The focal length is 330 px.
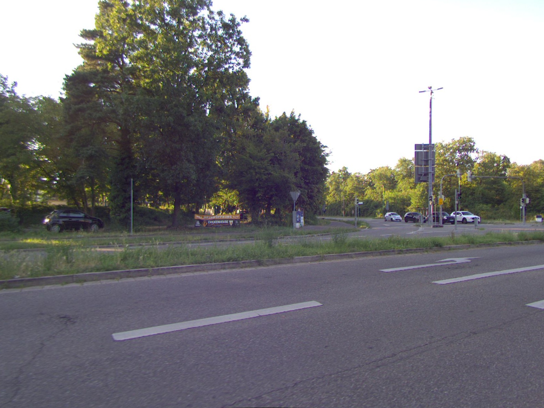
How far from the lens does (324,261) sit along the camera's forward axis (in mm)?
8766

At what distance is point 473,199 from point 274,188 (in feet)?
203

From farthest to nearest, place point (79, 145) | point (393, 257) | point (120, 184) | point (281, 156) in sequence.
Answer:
point (281, 156), point (120, 184), point (79, 145), point (393, 257)

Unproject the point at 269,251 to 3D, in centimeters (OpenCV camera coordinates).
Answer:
(-6, 122, 887)

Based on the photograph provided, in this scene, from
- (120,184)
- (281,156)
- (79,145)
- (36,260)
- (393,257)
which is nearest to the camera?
(36,260)

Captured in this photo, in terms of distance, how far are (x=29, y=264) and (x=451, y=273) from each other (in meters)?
8.60

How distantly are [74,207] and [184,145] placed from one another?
1907 cm

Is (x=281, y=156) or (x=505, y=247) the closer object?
(x=505, y=247)

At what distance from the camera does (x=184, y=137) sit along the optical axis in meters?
20.4

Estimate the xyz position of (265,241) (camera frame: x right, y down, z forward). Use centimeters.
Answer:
(-18, 97, 912)

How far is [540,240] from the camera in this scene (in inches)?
610

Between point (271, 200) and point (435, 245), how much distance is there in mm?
17166

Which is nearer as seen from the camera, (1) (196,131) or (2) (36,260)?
(2) (36,260)

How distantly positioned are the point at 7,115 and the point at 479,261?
33.6 metres

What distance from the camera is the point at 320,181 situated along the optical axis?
49.3 metres

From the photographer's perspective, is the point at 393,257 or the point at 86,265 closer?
the point at 86,265

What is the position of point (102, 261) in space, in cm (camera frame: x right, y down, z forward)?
(-348, 114, 684)

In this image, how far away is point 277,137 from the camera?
3352 centimetres

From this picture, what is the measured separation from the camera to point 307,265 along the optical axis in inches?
320

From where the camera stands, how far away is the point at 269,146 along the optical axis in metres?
34.4

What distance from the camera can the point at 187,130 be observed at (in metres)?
20.0

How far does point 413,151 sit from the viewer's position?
3756 centimetres

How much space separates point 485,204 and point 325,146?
35405 mm
